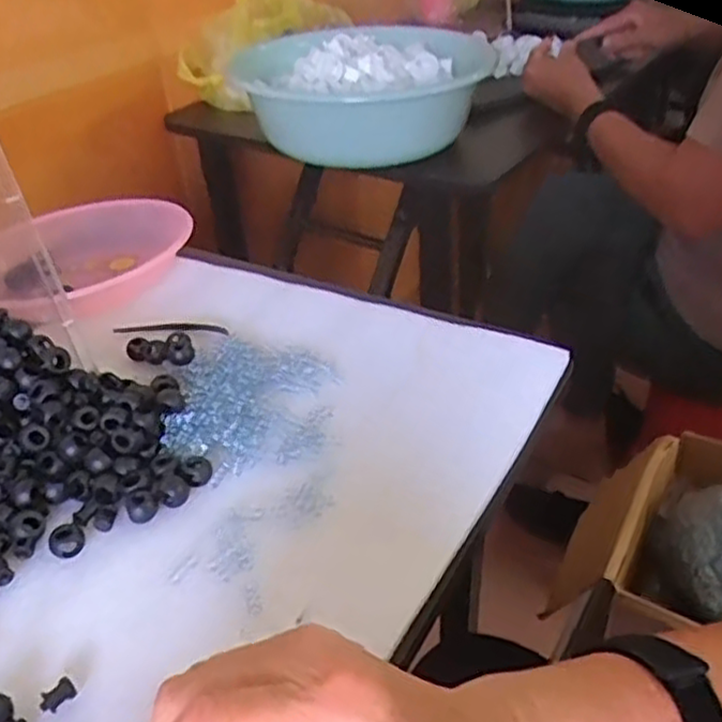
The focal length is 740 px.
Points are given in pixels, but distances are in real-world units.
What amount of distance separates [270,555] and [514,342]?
21.8 centimetres

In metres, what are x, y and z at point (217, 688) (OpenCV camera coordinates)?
(-0.045, 0.104, 0.235)

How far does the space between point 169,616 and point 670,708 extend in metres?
0.221

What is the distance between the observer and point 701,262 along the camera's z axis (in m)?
0.833

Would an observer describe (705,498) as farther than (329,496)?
Yes

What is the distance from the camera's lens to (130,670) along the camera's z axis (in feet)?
1.091

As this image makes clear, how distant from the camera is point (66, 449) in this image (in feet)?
1.377

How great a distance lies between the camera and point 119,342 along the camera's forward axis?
54.1 cm

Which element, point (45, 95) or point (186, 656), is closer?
point (186, 656)

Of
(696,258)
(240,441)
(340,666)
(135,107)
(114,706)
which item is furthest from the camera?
(135,107)

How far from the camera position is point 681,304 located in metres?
0.888

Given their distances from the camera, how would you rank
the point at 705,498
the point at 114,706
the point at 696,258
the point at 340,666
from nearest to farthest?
the point at 340,666 < the point at 114,706 < the point at 705,498 < the point at 696,258

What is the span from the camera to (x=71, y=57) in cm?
88.1

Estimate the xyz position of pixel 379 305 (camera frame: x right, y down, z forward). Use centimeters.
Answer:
(1.4, -4.1, 55.0)

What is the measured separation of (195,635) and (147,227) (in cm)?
39.0

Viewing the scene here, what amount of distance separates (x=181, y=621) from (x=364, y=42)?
698 mm

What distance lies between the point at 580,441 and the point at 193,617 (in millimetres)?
1391

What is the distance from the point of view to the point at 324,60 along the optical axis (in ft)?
2.672

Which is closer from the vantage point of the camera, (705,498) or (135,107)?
(705,498)

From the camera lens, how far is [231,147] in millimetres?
938

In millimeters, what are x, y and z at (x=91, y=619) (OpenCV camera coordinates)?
(-128, 123, 353)

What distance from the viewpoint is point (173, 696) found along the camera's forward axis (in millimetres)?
241

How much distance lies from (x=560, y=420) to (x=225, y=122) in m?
0.963
